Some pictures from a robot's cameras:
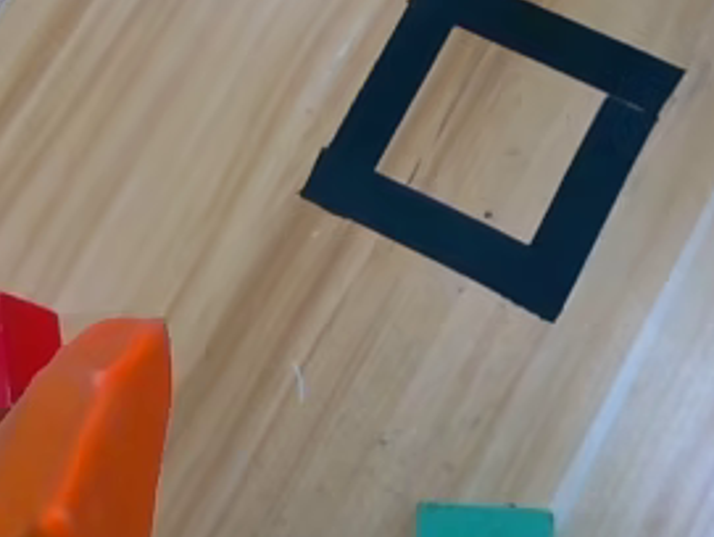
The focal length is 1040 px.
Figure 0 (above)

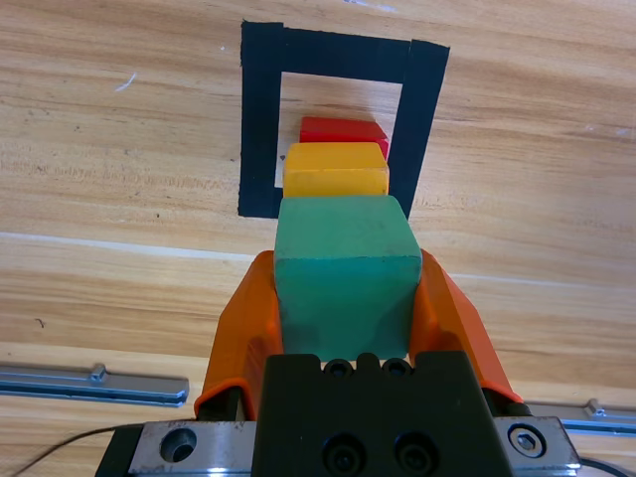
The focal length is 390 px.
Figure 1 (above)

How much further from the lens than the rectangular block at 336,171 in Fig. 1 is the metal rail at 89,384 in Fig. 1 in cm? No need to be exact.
15 cm

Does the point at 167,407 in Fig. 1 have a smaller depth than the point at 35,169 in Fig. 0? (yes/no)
yes

